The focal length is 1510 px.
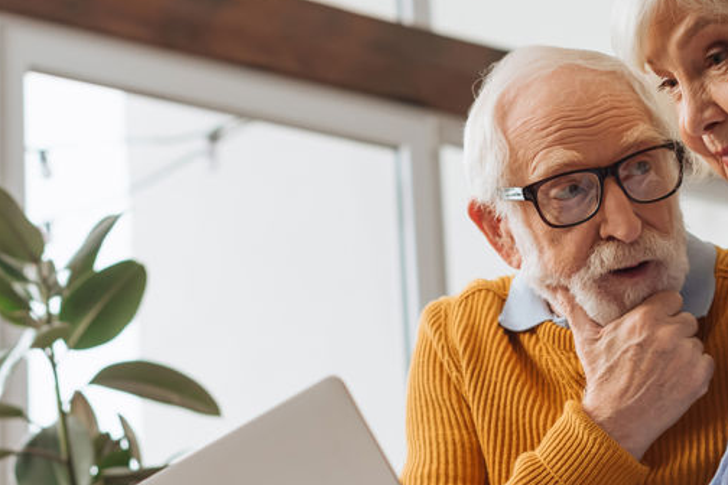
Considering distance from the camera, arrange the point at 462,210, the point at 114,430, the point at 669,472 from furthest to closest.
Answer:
the point at 462,210
the point at 114,430
the point at 669,472

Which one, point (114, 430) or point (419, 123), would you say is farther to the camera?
point (419, 123)

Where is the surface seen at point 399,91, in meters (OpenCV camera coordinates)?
(0.09, -0.37, 3.72)

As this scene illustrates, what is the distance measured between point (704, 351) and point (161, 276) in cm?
185

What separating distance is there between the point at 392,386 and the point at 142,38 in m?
0.99

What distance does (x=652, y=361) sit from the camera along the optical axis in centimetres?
159

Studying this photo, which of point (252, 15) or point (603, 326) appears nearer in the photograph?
point (603, 326)

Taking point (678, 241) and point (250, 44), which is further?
point (250, 44)

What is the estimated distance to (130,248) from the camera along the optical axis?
331 cm

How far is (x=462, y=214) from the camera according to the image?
377cm

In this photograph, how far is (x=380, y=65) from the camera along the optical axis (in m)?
3.70

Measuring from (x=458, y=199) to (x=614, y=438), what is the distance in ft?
7.47

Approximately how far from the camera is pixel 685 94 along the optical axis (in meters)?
1.44

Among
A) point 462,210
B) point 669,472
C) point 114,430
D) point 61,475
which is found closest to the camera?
point 669,472

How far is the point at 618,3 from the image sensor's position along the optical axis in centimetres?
147

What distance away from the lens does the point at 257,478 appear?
1.14 m

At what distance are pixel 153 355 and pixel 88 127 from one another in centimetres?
51

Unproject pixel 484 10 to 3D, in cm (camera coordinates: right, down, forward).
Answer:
(33, -64, 417)

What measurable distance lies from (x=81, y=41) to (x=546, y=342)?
6.05 ft

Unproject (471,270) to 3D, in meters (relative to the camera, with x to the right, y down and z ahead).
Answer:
(0.27, 0.07, 3.76)

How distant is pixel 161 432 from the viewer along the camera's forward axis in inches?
127

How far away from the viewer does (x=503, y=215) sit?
6.03ft

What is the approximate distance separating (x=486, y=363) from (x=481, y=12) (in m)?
2.54
